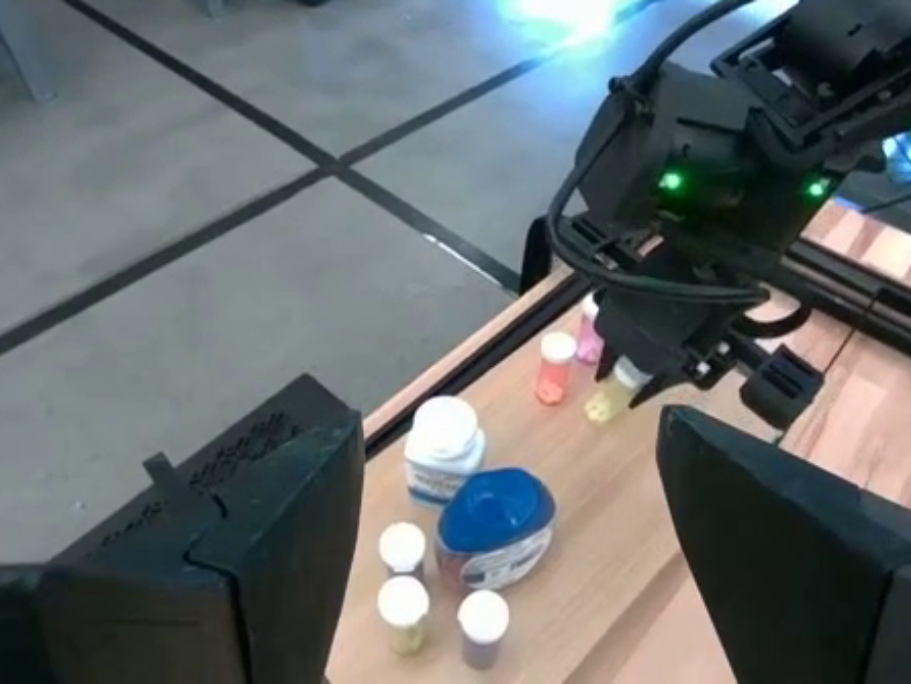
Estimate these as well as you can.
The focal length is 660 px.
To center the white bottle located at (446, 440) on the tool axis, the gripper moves 0.5 inches to the left and 5.9 inches down.
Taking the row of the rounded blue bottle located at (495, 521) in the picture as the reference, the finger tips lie above it.
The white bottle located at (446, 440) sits 11.9 inches from the gripper's fingertips.
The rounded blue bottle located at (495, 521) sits 10.8 inches from the gripper's fingertips.
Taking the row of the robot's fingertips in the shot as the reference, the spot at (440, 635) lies below it.
